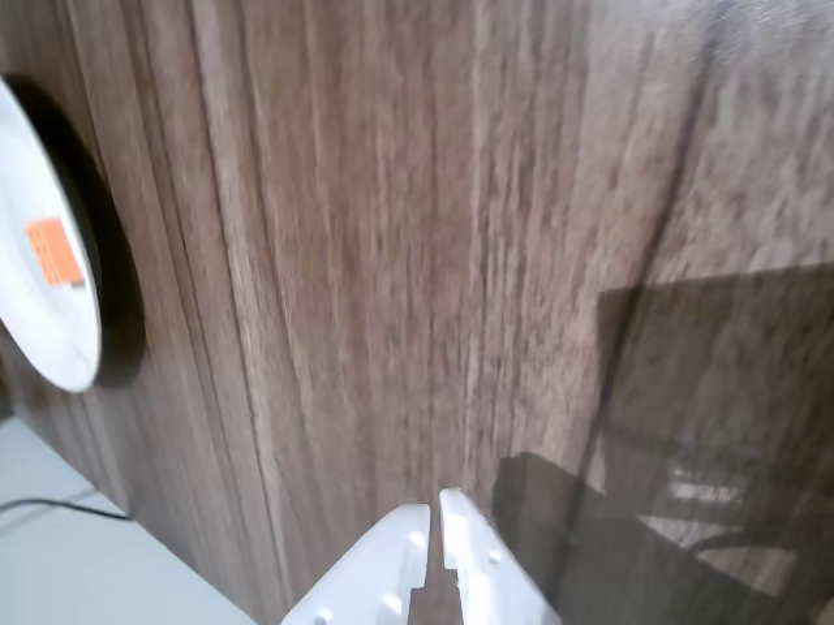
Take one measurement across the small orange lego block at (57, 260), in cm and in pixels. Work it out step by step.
Actual size ≈ 3.6 cm
Opposite edges: (41, 220), (66, 283)
Size in the image = sqrt((66 - 41)^2 + (283 - 220)^2) = 68 px
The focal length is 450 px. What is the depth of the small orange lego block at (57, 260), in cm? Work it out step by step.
Depth = focal length * actual size / size in the image = 450 * 3.6 / 68 = 23.8 cm
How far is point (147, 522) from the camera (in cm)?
36.7
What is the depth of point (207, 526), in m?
0.294
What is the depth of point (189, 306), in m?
0.216
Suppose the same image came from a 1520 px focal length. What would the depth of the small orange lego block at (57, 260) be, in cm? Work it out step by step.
Depth = focal length * actual size / size in the image = 1520 * 3.6 / 68 = 80.5 cm
